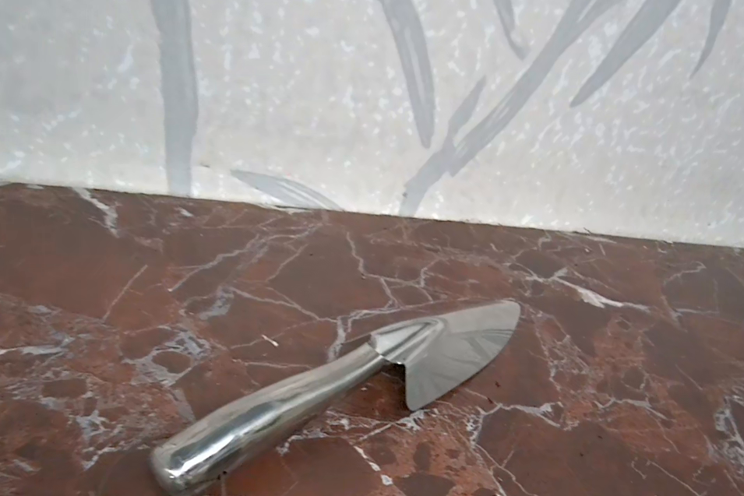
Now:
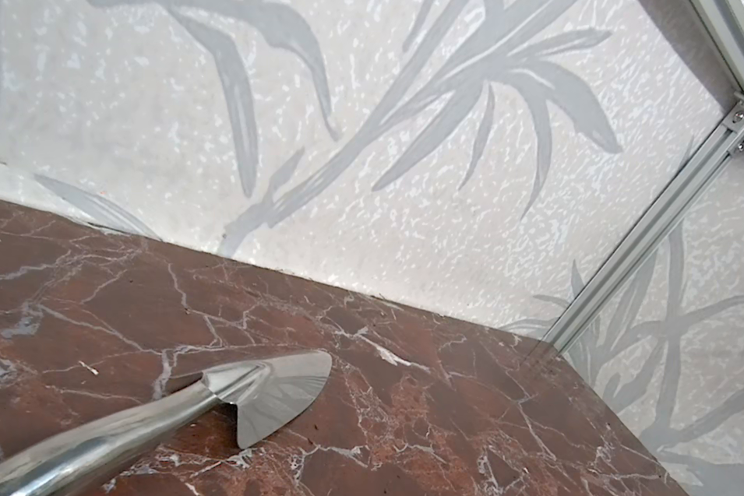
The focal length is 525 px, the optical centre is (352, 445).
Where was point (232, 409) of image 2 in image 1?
[401, 369]
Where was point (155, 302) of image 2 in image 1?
[333, 271]
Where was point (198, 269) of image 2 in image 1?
[376, 232]
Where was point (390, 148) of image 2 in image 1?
[592, 48]
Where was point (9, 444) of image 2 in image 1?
[200, 413]
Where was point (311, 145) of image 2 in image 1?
[493, 72]
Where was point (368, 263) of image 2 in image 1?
[570, 195]
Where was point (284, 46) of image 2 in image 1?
out of view
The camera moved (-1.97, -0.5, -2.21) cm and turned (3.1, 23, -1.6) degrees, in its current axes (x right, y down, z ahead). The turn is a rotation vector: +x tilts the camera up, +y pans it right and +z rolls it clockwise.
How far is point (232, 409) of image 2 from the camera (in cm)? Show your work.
Match in image 1: (401, 369)
Lens distortion: small
Corrected for the turn = (401, 369) rotated by (-3.1, -23, 1.6) degrees = (187, 394)
Parallax in x = 187 - 232 = -45 px
Pixels from centre = 187 - 352 = -165 px
Depth = (focal length * move right - pixels from centre * move ahead) / parallax = (525 * (-1.97) - (-165) * (-2.21)) / (-45) = (-1034.25 - 364.65) / (-45) = -1398.9 / (-45) = 31.1 cm
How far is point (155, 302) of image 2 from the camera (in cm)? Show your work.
Match in image 1: (333, 271)
Lens distortion: small, but non-square pixels can throw off triangulation
Depth by eye ~ 37.1 cm
